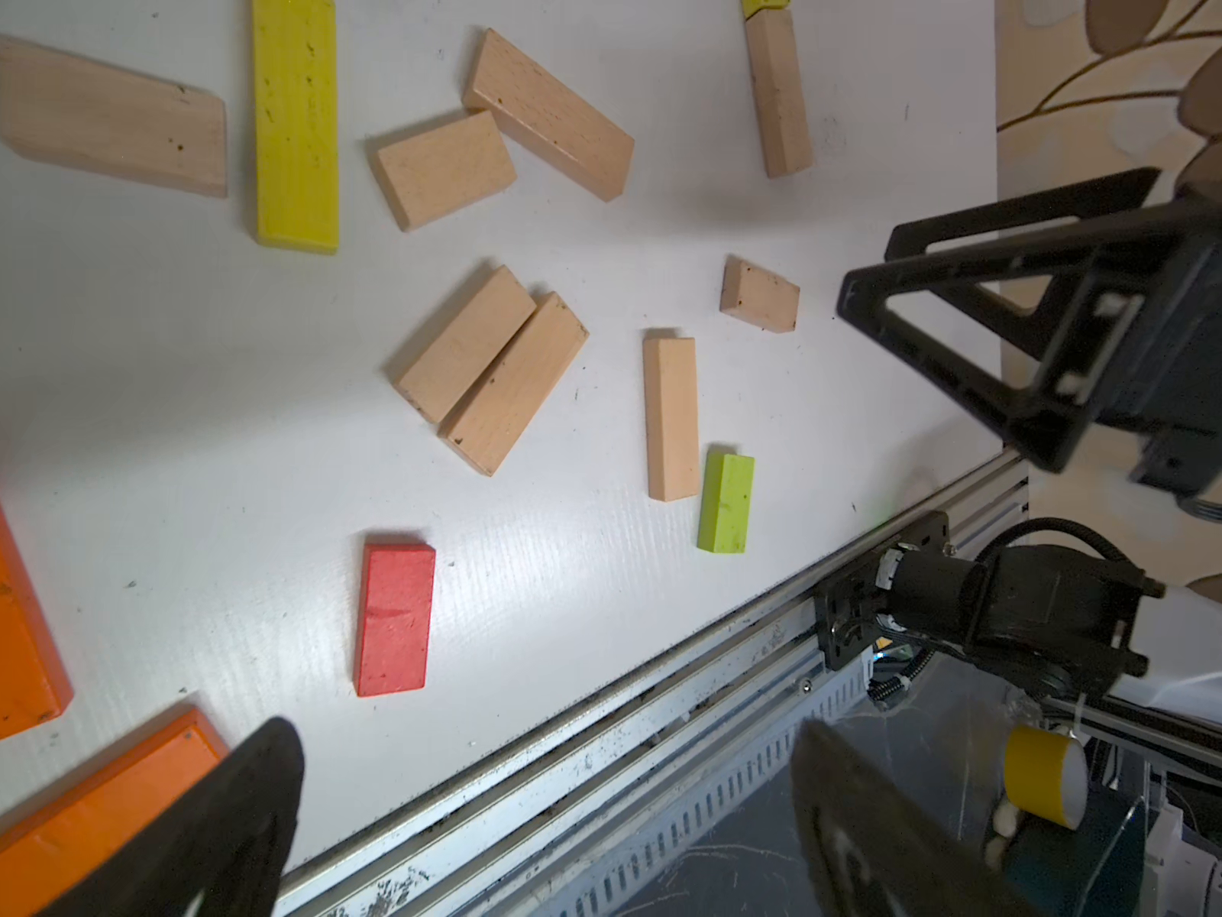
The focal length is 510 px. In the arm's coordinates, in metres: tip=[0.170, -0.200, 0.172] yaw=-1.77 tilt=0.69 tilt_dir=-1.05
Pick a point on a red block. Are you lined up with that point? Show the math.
Red block: pixel (394, 565)
Spot straight below the gripper: (368, 573)
Error right in the image ~ 0.011 m
Error up in the image ~ 0.002 m
Image right, in the arm's axes = (cos(yaw), sin(yaw)) = (cos(-1.77), sin(-1.77)) = (-0.198, -0.980)
Image up, in the arm's axes = (-sin(yaw), cos(yaw)) = (0.980, -0.198)
Move = error right * image right + error up * image up = 0.011 * (-0.198, -0.980) + 0.002 * (0.980, -0.198) = (0.000, -0.011) m
Target = tip + move = (0.170, -0.200) + (0.000, -0.011) = (0.170, -0.211) m
Length of the move = sqrt(0.000**2 + (-0.011)**2) = 0.011 m
Lined up (within 0.02 m)? 0.011 < 0.02, so yes
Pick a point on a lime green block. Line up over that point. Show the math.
Lime green block: pixel (730, 469)
Spot straight below the gripper: (368, 573)
Error right in the image ~ 0.219 m
Error up in the image ~ 0.034 m
Image right, in the arm's axes = (cos(yaw), sin(yaw)) = (cos(-1.77), sin(-1.77)) = (-0.198, -0.980)
Image up, in the arm's axes = (-sin(yaw), cos(yaw)) = (0.980, -0.198)
Move = error right * image right + error up * image up = 0.219 * (-0.198, -0.980) + 0.034 * (0.980, -0.198) = (-0.010, -0.221) m
Target = tip + move = (0.170, -0.200) + (-0.010, -0.221) = (0.160, -0.421) m
Length of the move = sqrt((-0.010)**2 + (-0.221)**2) = 0.221 m
Lined up to begin with (within 0.02 m)? 0.221 >= 0.02, so no
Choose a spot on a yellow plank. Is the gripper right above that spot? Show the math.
Yellow plank: pixel (298, 179)
Spot straight below the gripper: (368, 573)
Error right in the image ~ -0.024 m
Error up in the image ~ 0.146 m
Image right, in the arm's axes = (cos(yaw), sin(yaw)) = (cos(-1.77), sin(-1.77)) = (-0.198, -0.980)
Image up, in the arm's axes = (-sin(yaw), cos(yaw)) = (0.980, -0.198)
Move = error right * image right + error up * image up = -0.024 * (-0.198, -0.980) + 0.146 * (0.980, -0.198) = (0.148, -0.005) m
Target = tip + move = (0.170, -0.200) + (0.148, -0.005) = (0.318, -0.205) m
Length of the move = sqrt(0.148**2 + (-0.005)**2) = 0.148 m
Lined up (within 0.02 m)? 0.148 >= 0.02, so no
